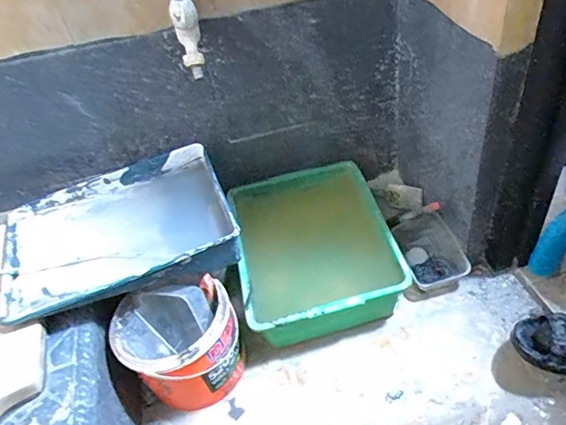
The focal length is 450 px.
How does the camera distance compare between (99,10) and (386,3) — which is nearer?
(99,10)

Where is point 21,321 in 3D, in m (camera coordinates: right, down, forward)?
(-0.374, 0.158, 0.714)

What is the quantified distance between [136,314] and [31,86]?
437mm

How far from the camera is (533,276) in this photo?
87.7cm

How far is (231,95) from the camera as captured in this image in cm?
96.4

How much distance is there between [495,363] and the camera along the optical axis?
2.601 feet

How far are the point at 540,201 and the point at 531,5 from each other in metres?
0.36

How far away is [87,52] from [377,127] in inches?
24.74

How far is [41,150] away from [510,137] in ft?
2.79

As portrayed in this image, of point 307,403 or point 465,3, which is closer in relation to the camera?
point 465,3

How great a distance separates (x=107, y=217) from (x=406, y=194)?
2.130 ft

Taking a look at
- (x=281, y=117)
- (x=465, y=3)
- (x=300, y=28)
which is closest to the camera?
(x=465, y=3)

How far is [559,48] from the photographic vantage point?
578 millimetres

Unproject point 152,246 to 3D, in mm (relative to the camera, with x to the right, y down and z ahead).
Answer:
(-222, 59, 824)

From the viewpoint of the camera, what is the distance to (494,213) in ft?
2.70

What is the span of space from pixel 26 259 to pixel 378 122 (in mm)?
773

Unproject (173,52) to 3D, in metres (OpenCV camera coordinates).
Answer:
(-0.199, -0.296, 0.875)

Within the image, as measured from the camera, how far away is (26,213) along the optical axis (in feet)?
2.97

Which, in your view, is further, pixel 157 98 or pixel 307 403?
pixel 157 98

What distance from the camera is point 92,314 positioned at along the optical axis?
0.78m

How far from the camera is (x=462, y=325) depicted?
0.86 meters

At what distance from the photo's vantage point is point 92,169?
0.99 meters

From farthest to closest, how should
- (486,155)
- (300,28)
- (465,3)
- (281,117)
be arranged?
(281,117), (300,28), (486,155), (465,3)
